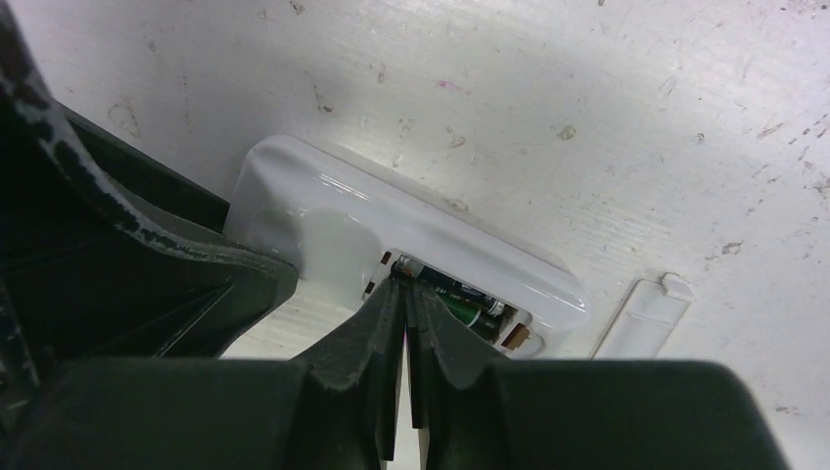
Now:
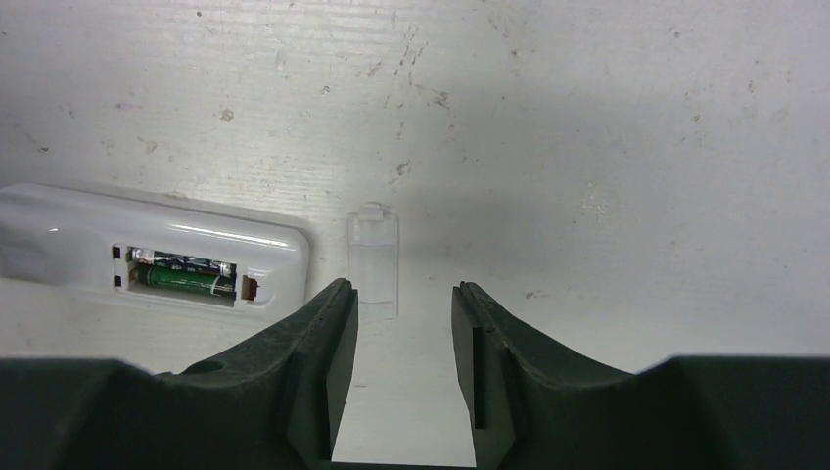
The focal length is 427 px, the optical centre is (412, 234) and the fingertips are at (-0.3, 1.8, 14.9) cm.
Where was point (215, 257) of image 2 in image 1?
[497, 294]
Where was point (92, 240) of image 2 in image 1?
[366, 237]
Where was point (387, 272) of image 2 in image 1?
[647, 348]
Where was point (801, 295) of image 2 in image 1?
out of view
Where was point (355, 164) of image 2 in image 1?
[682, 228]
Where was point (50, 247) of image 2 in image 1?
[311, 229]
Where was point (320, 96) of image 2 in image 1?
[688, 143]
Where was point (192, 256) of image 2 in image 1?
[468, 284]
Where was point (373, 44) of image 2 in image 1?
[787, 101]
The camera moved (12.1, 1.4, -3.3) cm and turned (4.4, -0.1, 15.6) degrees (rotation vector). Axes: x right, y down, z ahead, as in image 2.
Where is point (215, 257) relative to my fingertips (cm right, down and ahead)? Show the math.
In image 1: (497, 294)
Lens distortion: small
With the camera's turn undone = (497, 294) rotated by (-4.4, 0.1, -15.6) degrees = (516, 302)
Parallax in x = 516 − 215 = 301 px
Pixels from centre = 516 − 412 = 104 px
Depth = (focal length × move right − pixels from centre × move ahead) ÷ parallax = (427 × 12.1 − 104 × (-3.3)) ÷ 301 = (5166.7 − (-343.2)) ÷ 301 = 5509.9 ÷ 301 = 18.3 cm
Right of the camera = (x − centre x) × depth ÷ focal length = (215 − 412) × 18.3 ÷ 427 = -8.4 cm
Down from the camera = (y − centre y) × depth ÷ focal length = (257 − 234) × 18.3 ÷ 427 = 1.0 cm
Offset = (right, down, depth) − fingertips = (-8.4, 1.0, 18.3) − (-0.3, 1.8, 14.9) = (-8.1, -0.8, 3.4) cm
If I closed now, would that point be between the fingertips? no
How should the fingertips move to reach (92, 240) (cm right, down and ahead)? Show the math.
In image 1: (366, 237)
Lens distortion: small
With the camera's turn undone = (366, 237) rotated by (-4.4, 0.1, -15.6) degrees = (373, 282)
Parallax in x = 373 − 92 = 281 px
Pixels from centre = 373 − 412 = -39 px
Depth = (focal length × move right − pixels from centre × move ahead) ÷ parallax = (427 × 12.1 − (-39) × (-3.3)) ÷ 281 = (5166.7 − 128.7) ÷ 281 = 5038 ÷ 281 = 17.9 cm
Right of the camera ≈ -13.6 cm
Down from the camera ≈ 0.3 cm
Offset = (right, down, depth) − fingertips = (-13.6, 0.3, 17.9) − (-0.3, 1.8, 14.9) = (-13.3, -1.5, 3.0) cm
If I closed now, would that point be between the fingertips? no
